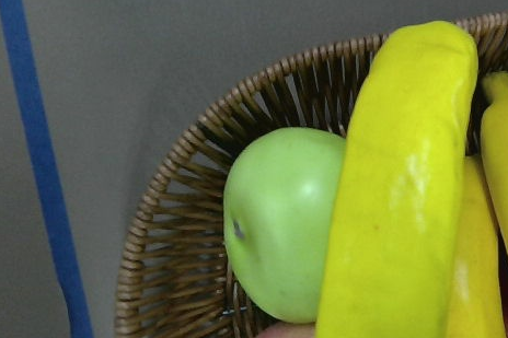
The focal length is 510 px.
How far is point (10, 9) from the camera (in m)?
0.23
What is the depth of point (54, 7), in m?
0.23
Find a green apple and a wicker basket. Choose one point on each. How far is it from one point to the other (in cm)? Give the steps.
Green apple: pixel (280, 187), depth ≈ 18.8 cm
Wicker basket: pixel (186, 316), depth ≈ 22.8 cm
Difference in the image plane ≈ 7.7 cm
Depth difference = 22.8 − 18.8 = 4.0 cm
Distance = √(difference in the image plane² + depth difference²) = √(7.7² + 4.0²) = 8.7 cm
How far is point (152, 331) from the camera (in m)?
0.21
